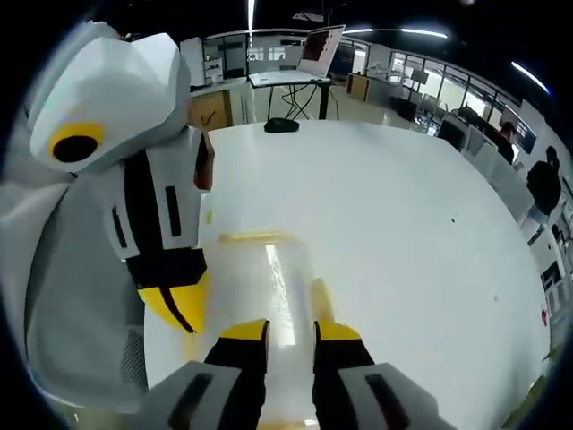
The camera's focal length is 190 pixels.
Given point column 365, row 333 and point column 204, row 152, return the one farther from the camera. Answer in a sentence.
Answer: When point column 365, row 333 and point column 204, row 152 are compared by camera distance, the farther is point column 365, row 333.
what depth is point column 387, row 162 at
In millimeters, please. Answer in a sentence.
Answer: Looking through the camera, point column 387, row 162 is about 414 mm away.
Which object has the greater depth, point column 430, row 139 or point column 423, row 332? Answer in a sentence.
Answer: Checking point column 430, row 139 against point column 423, row 332, the farther from the camera turns out to be point column 430, row 139.
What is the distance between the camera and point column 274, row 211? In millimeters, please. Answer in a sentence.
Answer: From the viewpoint of this photo, point column 274, row 211 is 299 mm away.
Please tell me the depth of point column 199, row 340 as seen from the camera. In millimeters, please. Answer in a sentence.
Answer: The picture puts point column 199, row 340 at a depth of 177 mm.
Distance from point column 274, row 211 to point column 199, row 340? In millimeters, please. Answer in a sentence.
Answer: distance from point column 199, row 340 to point column 274, row 211 is roughly 217 mm
